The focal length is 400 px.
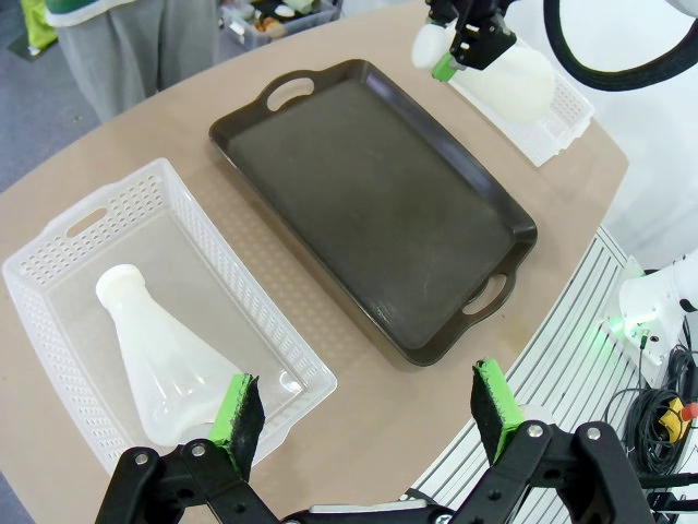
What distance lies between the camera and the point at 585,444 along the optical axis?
0.269 feet

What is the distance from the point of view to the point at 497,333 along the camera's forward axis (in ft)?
1.56

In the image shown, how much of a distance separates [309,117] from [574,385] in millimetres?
653

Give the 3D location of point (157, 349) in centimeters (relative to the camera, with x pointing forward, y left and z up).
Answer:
(31.3, 16.6, -7.2)

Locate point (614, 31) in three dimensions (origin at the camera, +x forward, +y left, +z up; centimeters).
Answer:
(94.0, -89.8, 79.6)

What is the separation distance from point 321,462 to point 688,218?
160.0 cm

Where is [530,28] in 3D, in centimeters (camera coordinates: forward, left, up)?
(120.1, -69.4, 90.6)

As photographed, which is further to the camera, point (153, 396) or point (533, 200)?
point (533, 200)

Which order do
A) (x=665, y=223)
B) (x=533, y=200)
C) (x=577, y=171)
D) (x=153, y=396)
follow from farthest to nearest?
(x=665, y=223)
(x=577, y=171)
(x=533, y=200)
(x=153, y=396)

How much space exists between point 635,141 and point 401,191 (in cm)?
123.7

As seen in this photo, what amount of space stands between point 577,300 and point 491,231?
1.115 feet

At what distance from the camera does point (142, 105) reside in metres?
0.47

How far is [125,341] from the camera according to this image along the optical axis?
31.0cm

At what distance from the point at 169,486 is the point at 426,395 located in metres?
0.38

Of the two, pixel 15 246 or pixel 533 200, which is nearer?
pixel 15 246

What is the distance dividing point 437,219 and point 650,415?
63.7 cm

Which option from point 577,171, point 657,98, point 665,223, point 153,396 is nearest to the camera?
point 153,396

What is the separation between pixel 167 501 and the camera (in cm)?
8.7

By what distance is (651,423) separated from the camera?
60.6 cm

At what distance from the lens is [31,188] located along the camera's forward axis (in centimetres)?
38.9

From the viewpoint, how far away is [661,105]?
98.3 cm

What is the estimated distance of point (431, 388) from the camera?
42.9cm

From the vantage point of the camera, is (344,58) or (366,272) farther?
(344,58)
